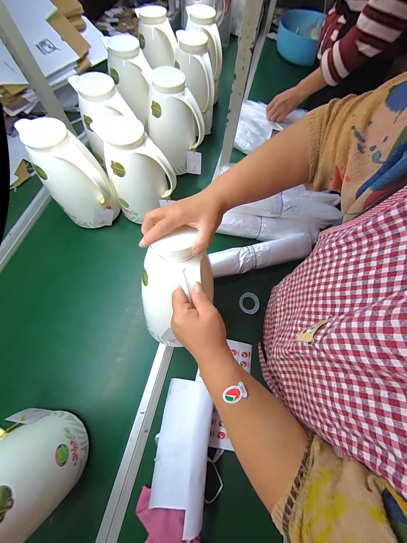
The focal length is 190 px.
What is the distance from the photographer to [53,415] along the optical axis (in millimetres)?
406

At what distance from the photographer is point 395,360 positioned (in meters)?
0.140

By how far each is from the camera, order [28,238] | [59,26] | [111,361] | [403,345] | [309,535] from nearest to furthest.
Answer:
[403,345] → [309,535] → [111,361] → [28,238] → [59,26]

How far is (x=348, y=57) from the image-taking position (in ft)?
2.038

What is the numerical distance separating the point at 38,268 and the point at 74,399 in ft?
1.221

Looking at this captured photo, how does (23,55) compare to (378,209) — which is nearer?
(378,209)

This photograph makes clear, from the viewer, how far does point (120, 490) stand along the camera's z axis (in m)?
0.384

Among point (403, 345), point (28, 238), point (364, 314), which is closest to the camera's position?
point (403, 345)

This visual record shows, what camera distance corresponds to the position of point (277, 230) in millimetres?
604

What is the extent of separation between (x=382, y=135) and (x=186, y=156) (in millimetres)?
569

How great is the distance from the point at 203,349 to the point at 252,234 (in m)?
0.445

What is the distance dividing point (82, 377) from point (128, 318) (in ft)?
0.546

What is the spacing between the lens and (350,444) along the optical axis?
187 millimetres

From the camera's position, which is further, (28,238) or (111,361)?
(28,238)

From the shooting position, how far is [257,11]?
336 mm

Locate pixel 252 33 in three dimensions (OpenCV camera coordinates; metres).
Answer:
(0.090, -0.443, 0.356)

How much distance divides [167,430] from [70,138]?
27.44 inches

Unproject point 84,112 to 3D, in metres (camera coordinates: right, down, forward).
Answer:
(-0.306, -0.409, 0.492)

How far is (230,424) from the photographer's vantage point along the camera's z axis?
24.7 cm

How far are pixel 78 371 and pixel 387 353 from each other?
57.7cm

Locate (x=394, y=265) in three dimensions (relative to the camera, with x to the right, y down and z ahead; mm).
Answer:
(182, -6, 182)

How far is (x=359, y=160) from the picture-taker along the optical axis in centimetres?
22.6

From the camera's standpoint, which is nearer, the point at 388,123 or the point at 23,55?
the point at 388,123
